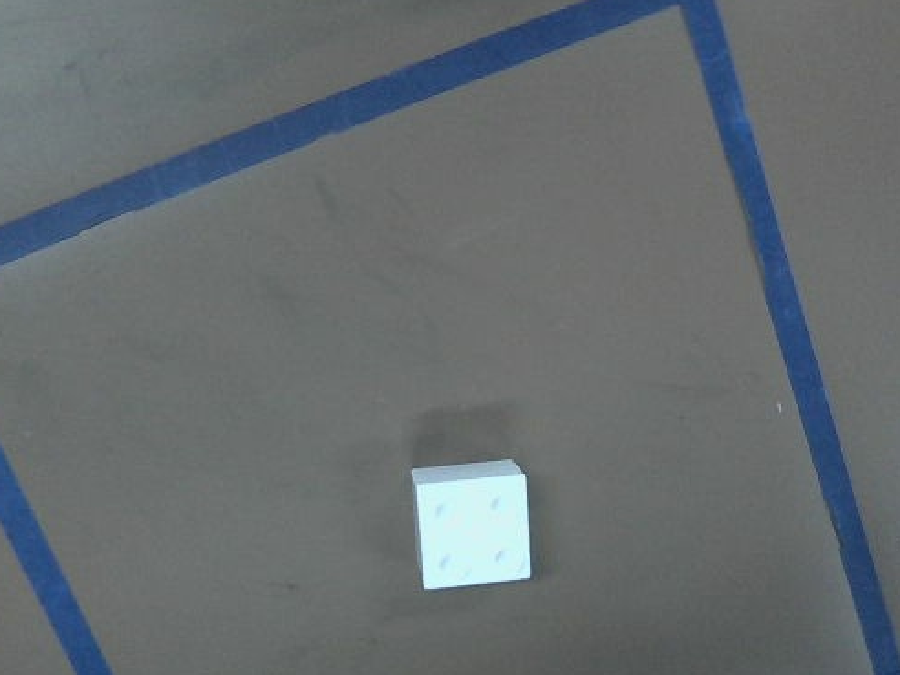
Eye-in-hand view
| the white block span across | 3.1 cm |
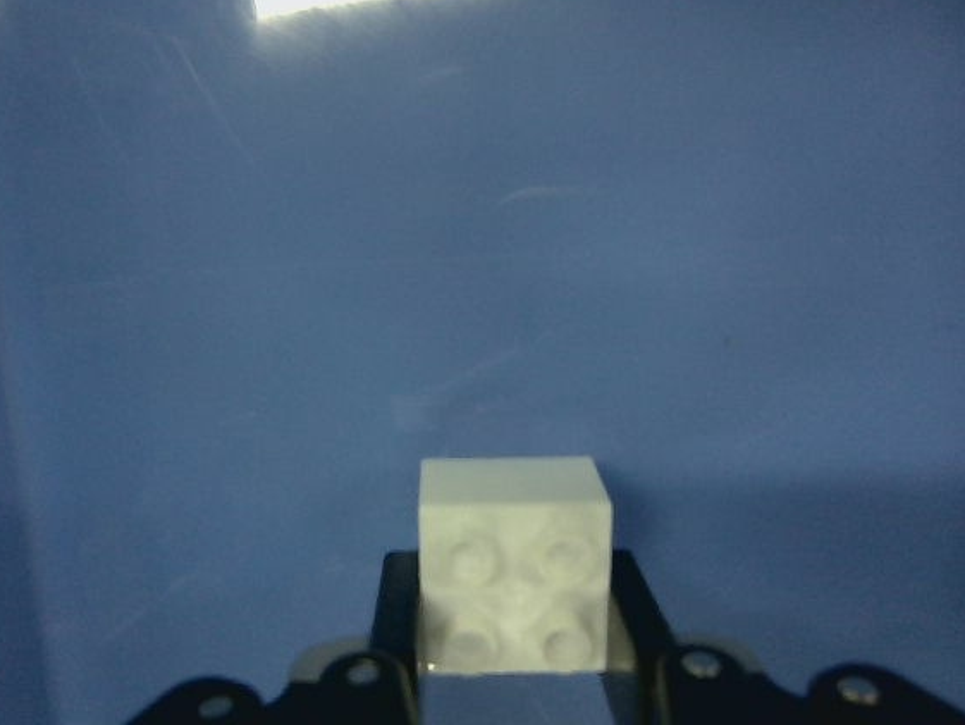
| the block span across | 3.1 cm |
